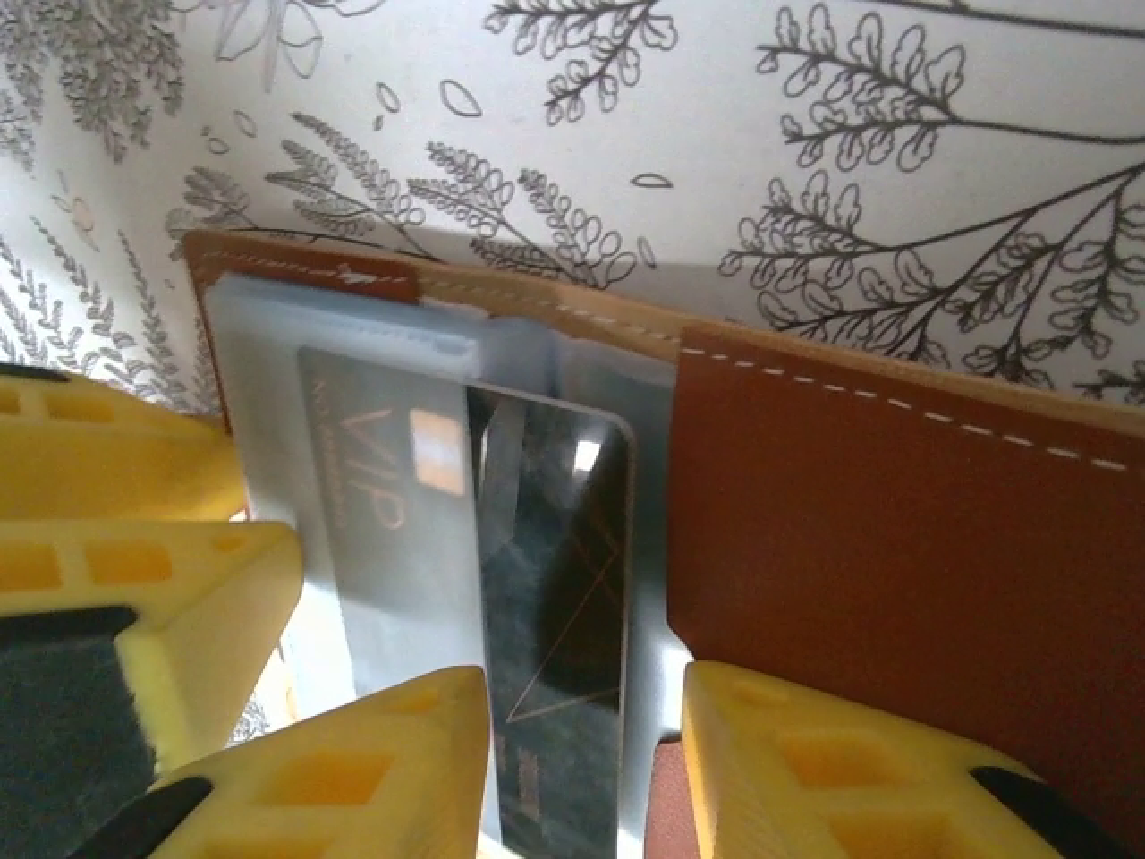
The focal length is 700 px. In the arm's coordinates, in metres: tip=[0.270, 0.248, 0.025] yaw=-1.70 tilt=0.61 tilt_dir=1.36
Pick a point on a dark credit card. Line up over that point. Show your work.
Dark credit card: at (553, 607)
Where the gripper would land: (589, 692)
Error right in the image ≈ -0.006 m
Error up in the image ≈ 0.011 m
Image right, in the arm's axes = (cos(yaw), sin(yaw)) = (cos(-1.70), sin(-1.70)) = (-0.129, -0.992)
Image up, in the arm's axes = (-sin(yaw), cos(yaw)) = (0.992, -0.129)
Move = error right × image right + error up × image up = -0.006 × (-0.129, -0.992) + 0.011 × (0.992, -0.129) = (0.012, 0.005) m
Goal = tip + move = (0.270, 0.248) + (0.012, 0.005) = (0.282, 0.253) m
Length of the move = √(0.012² + 0.005²) = 0.013 m
Already lined up (within 0.02 m)? 0.013 < 0.02, so yes
